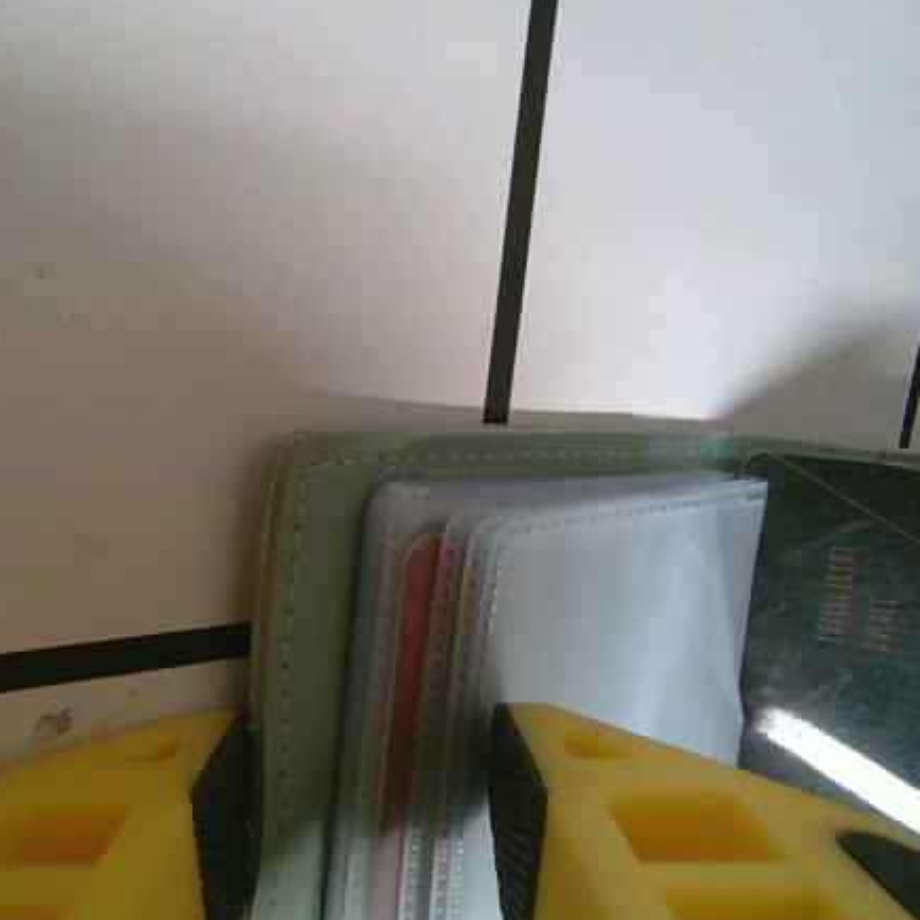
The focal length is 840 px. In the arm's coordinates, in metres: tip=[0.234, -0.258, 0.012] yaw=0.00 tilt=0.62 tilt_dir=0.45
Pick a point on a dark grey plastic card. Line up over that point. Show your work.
Dark grey plastic card: at (902, 644)
Where the gripper would land: (370, 741)
Error right in the image: about 0.070 m
Error up in the image: about 0.003 m
Image right, in the arm's axes = (cos(yaw), sin(yaw)) = (cos(0.00), sin(0.00)) = (1.000, 0.000)
Image up, in the arm's axes = (-sin(yaw), cos(yaw)) = (0.000, 1.000)
Move = error right * image right + error up * image up = 0.070 * (1.000, 0.000) + 0.003 * (0.000, 1.000) = (0.070, 0.003) m
Goal = tip + move = (0.234, -0.258) + (0.070, 0.003) = (0.304, -0.255) m
Length of the move = sqrt(0.070^2 + 0.003^2) = 0.070 m
Already lined up (within 0.02 m)? 0.070 >= 0.02, so no
